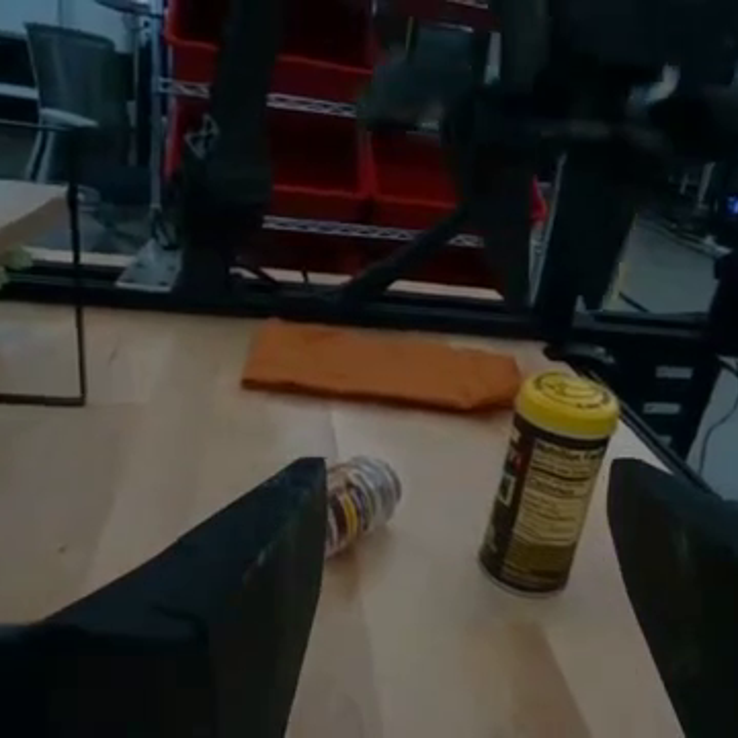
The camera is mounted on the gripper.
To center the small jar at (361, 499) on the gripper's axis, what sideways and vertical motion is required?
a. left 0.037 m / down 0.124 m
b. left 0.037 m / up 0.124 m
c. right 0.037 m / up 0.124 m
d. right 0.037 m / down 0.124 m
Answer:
a
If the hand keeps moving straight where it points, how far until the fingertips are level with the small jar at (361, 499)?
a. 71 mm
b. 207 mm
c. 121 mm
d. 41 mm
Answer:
b
